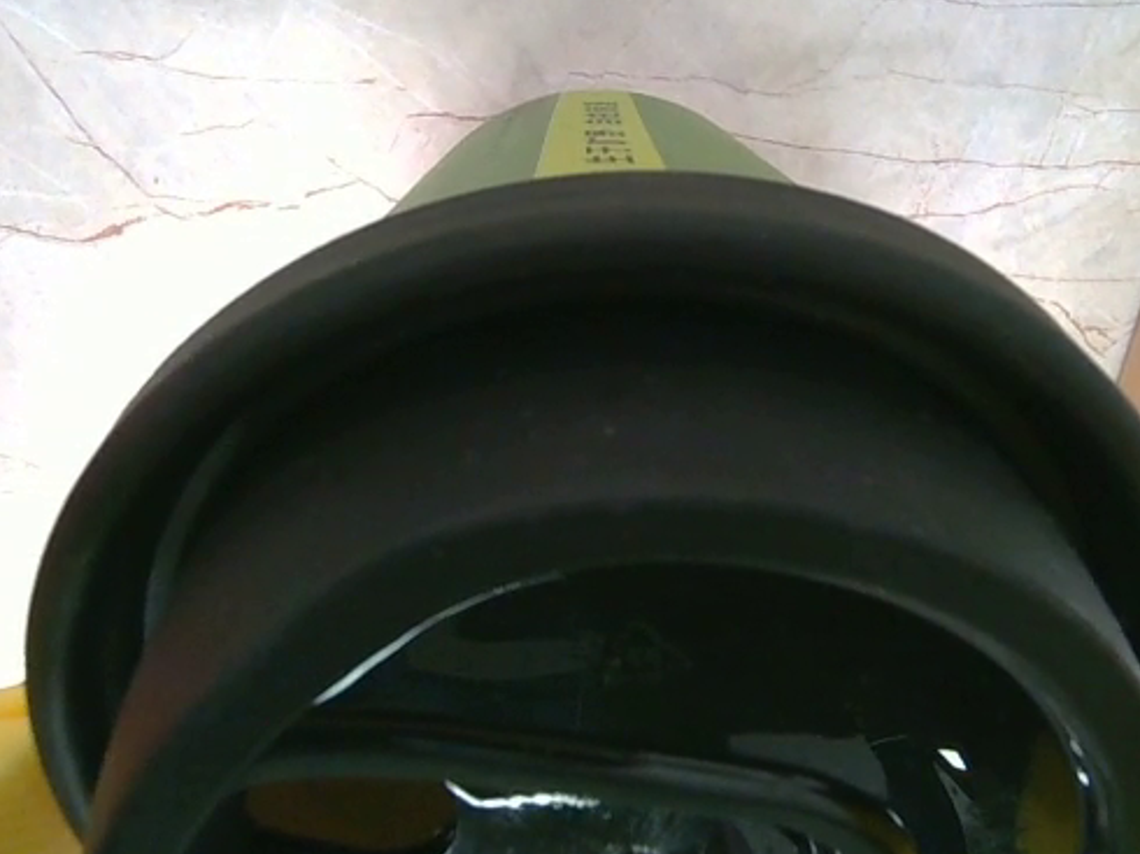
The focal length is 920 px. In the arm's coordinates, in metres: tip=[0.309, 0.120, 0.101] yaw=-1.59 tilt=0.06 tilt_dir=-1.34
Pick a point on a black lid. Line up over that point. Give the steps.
Black lid: at (624, 401)
Spot straight below the gripper: (627, 701)
Gap right in the picture ≈ -0.002 m
Gap up in the picture ≈ 0.045 m
Picture right, in the arm's axes = (cos(yaw), sin(yaw)) = (cos(-1.59), sin(-1.59)) = (-0.019, -1.000)
Picture up, in the arm's axes = (-sin(yaw), cos(yaw)) = (1.000, -0.019)
Move = gap right × picture right + gap up × picture up = -0.002 × (-0.019, -1.000) + 0.045 × (1.000, -0.019) = (0.045, 0.001) m
Goal = tip + move = (0.309, 0.120) + (0.045, 0.001) = (0.354, 0.121) m
Length of the move = √(0.045² + 0.001²) = 0.045 m
Lined up to begin with (within 0.02 m)? 0.045 ≥ 0.02, so no
